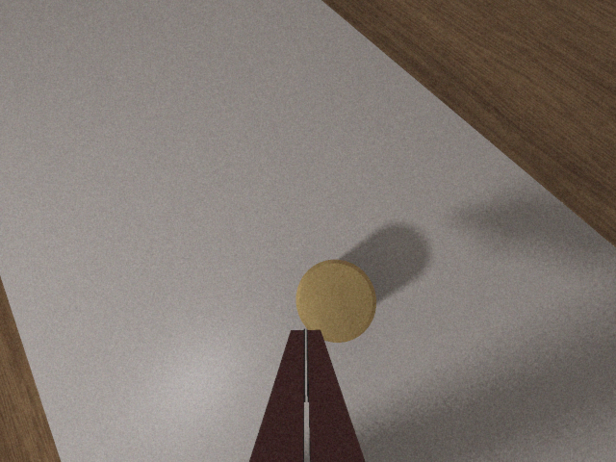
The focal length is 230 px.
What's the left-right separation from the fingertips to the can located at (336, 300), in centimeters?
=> 2.8 cm right
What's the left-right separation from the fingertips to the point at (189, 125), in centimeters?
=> 20.3 cm left
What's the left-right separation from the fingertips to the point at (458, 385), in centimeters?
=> 18.2 cm right
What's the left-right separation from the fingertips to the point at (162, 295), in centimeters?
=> 21.3 cm left
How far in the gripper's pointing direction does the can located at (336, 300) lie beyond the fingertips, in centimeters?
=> 8.1 cm
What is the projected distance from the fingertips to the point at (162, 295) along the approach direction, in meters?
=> 0.203 m
